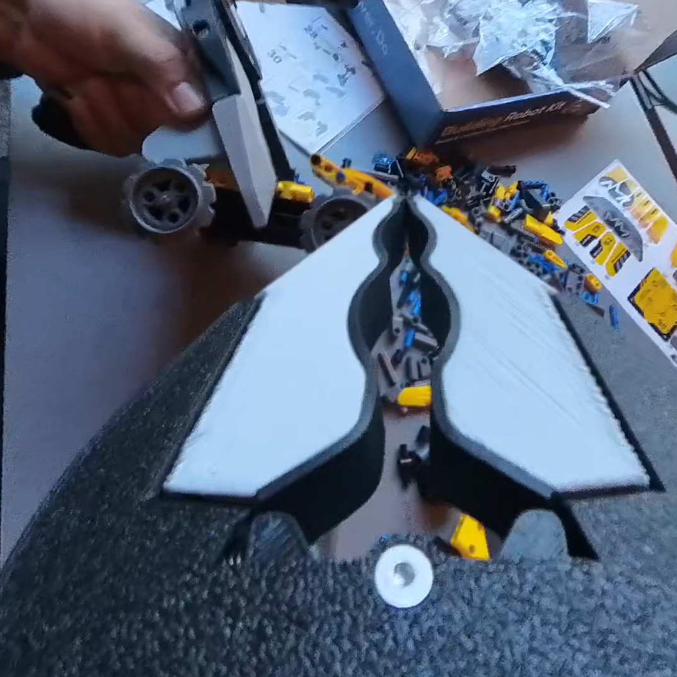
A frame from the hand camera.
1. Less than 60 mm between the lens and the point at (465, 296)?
no
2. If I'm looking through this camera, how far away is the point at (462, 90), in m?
0.427
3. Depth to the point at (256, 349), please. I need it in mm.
88
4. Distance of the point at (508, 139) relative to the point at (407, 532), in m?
0.338
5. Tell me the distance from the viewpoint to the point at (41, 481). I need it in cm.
30.6
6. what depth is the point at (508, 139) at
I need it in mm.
432
